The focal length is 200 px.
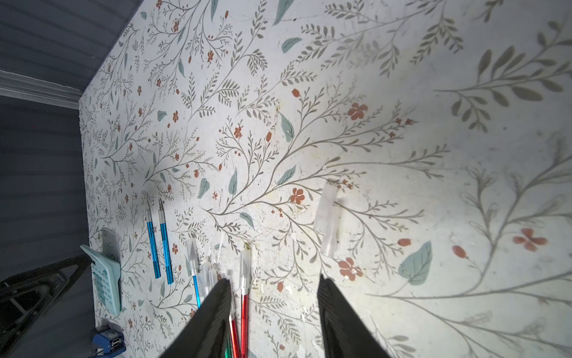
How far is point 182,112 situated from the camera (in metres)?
0.312

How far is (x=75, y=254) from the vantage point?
0.577 meters

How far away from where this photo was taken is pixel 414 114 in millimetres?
147

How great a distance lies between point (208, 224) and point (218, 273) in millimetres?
62

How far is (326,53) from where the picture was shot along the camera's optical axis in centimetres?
18.3

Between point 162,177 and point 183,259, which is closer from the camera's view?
point 183,259

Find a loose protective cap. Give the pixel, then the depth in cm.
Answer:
(326, 217), 18.0 cm

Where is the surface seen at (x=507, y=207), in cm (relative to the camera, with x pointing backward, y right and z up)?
(-12.1, 14.0, -1.8)

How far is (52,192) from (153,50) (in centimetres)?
53.2

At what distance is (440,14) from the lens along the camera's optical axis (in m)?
0.138

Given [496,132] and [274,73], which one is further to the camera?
[274,73]

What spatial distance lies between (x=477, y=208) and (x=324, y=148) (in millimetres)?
111

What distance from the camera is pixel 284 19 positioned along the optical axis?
8.16 inches

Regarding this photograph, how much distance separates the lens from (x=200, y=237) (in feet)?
0.951

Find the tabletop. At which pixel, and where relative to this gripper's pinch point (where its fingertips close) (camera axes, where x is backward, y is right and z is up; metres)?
(464, 93), offset (-0.036, 0.123, 0.101)

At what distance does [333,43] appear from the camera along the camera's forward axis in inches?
7.05

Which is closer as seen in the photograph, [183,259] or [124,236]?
[183,259]

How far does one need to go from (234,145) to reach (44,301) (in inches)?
9.50

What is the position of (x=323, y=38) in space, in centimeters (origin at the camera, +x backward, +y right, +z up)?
(-18.4, 4.3, 11.8)
